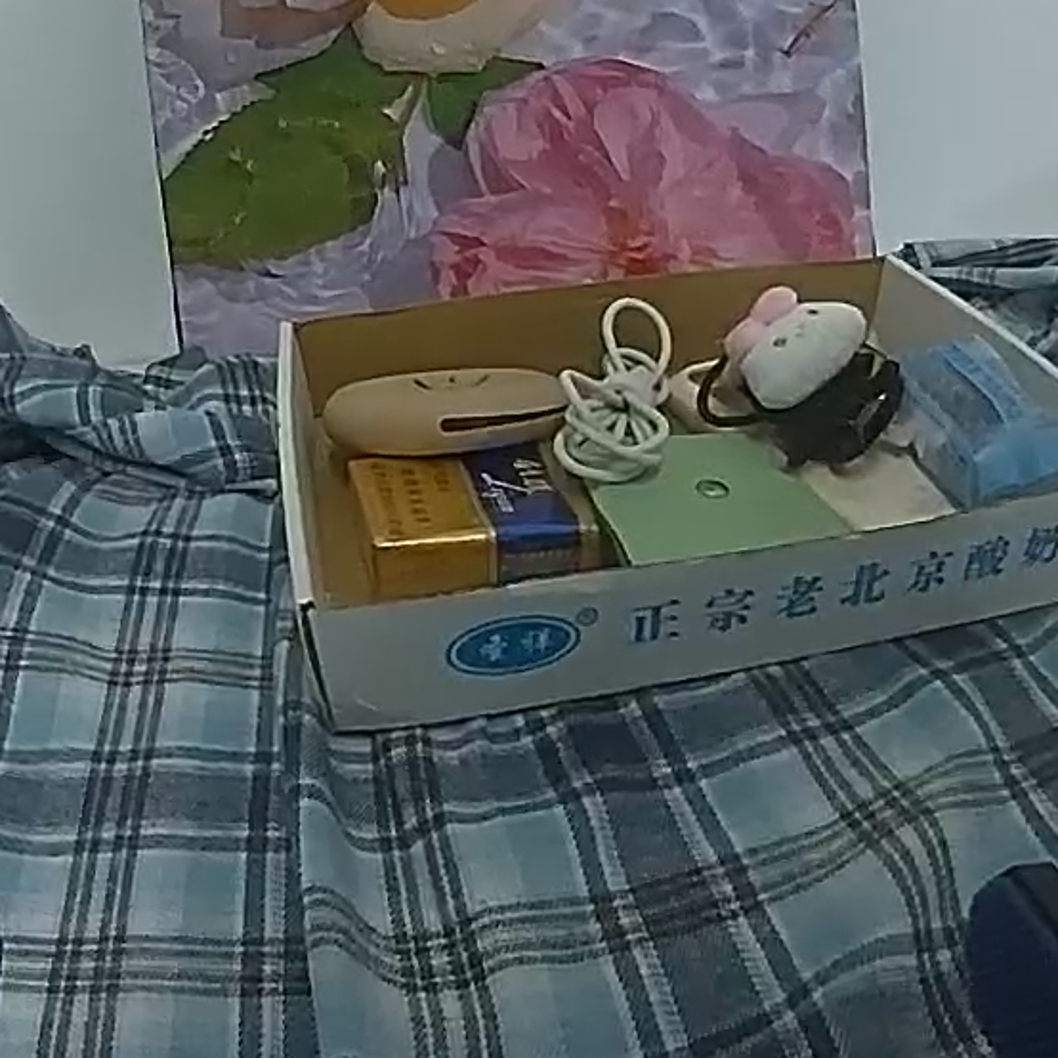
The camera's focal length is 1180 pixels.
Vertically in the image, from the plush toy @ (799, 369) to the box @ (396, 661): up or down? Down
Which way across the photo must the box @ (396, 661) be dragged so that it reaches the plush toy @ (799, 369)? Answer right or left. Right
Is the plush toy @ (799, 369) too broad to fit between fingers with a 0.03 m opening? Yes
